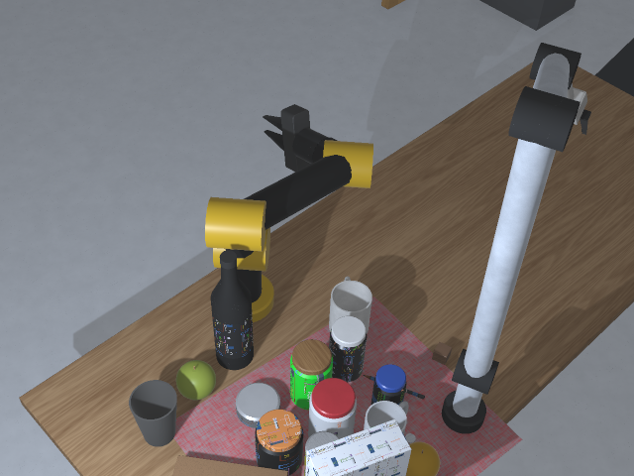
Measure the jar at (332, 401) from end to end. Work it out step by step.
Actual span ≈ 9.4 cm
Endpoints: (331, 431), (333, 378)
Span in pixels = sqrt((333 - 331)^2 + (431 - 378)^2) = 53 px
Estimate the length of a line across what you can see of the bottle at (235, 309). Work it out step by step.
Actual span ≈ 7.2 cm
Endpoints: (212, 310), (251, 309)
Span in pixels = sqrt((251 - 212)^2 + (310 - 309)^2) = 39 px
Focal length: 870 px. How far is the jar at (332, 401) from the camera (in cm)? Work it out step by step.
Distance from the camera = focal length * actual span / span in pixels = 870 * 9.4 / 53 = 154.3 cm
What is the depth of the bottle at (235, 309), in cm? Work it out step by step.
Distance from the camera = focal length * actual span / span in pixels = 870 * 7.2 / 39 = 160.6 cm
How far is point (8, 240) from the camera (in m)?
2.84
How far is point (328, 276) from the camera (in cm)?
190.6
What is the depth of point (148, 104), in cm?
332.8
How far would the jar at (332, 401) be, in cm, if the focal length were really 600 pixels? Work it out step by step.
Distance from the camera = focal length * actual span / span in pixels = 600 * 9.4 / 53 = 106.4 cm
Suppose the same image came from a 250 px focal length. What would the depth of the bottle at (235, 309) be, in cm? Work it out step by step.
Distance from the camera = focal length * actual span / span in pixels = 250 * 7.2 / 39 = 46.2 cm
